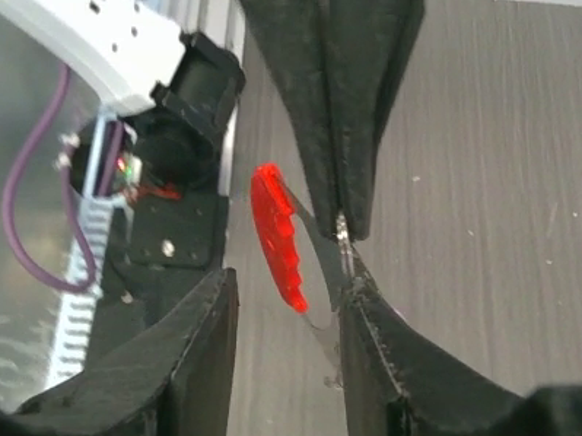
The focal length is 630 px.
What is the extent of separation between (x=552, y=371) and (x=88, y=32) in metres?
0.439

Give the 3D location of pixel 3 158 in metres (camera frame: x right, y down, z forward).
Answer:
(-0.257, -0.054, 0.566)

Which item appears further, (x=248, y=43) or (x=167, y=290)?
(x=248, y=43)

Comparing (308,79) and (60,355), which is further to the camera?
(60,355)

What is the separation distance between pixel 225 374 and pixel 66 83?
0.526 metres

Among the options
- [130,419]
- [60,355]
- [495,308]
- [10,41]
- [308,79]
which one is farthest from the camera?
[10,41]

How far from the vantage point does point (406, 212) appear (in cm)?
56.7

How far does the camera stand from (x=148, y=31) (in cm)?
42.0

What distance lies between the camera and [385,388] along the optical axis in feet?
0.265

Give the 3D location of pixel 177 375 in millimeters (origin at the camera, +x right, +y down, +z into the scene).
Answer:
(-15, 21, 86)

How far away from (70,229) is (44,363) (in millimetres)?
114

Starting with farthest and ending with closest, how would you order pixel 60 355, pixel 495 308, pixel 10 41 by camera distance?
pixel 10 41
pixel 495 308
pixel 60 355

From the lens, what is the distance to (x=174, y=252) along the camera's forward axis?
1.740 feet

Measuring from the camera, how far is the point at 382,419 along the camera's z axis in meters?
0.070

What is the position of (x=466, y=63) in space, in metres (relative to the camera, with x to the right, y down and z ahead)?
(0.176, -0.155, 0.628)

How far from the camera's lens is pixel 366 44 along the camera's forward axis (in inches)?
5.76

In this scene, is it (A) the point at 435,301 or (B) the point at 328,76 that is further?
(A) the point at 435,301

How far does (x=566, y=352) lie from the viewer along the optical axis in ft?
1.731

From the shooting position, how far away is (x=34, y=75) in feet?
1.966

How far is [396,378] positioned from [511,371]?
1.572 ft

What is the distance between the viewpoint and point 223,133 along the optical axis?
46.9cm

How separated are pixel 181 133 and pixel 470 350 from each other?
0.965 feet

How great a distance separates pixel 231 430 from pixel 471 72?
40.7 centimetres
